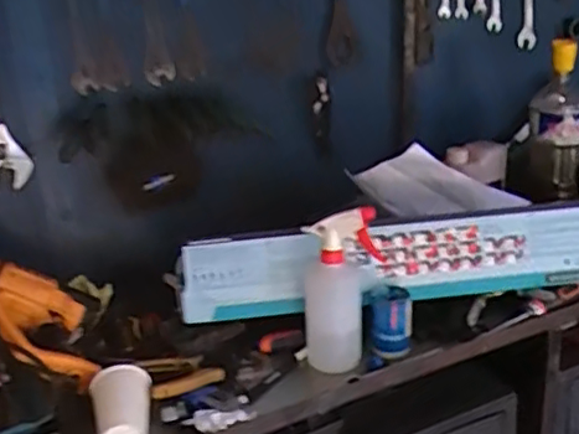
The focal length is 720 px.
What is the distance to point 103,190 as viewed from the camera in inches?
41.51

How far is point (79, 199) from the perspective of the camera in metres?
1.049

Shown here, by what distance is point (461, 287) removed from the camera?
3.310ft

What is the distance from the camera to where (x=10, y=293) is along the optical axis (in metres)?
0.954

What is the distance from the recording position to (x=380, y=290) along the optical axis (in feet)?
3.197

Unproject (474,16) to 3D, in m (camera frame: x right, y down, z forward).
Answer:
(0.329, -0.356, 1.273)

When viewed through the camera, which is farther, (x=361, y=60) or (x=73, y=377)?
(x=361, y=60)

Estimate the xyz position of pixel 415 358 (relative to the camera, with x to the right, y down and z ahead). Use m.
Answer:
(0.168, 0.188, 0.950)

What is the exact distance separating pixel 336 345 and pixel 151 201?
376mm

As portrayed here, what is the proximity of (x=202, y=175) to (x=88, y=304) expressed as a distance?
25.9 centimetres

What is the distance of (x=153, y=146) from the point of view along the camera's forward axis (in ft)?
3.468

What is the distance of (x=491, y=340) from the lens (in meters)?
0.984

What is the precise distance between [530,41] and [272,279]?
0.710 meters

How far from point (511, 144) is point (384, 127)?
25.9cm

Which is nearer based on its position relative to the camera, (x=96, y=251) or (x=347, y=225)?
(x=347, y=225)

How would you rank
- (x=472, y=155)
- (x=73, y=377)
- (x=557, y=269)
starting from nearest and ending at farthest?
(x=73, y=377) < (x=557, y=269) < (x=472, y=155)

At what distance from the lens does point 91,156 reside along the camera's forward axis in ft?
3.292

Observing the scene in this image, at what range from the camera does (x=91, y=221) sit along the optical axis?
1093 mm

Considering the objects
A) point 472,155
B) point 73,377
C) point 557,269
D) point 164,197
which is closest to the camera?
point 73,377

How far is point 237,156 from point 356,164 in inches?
9.79

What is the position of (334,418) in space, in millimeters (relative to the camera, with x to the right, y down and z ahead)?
(59, 265, 944)

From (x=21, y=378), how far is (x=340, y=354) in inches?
16.19

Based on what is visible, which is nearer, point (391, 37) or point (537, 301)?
point (537, 301)
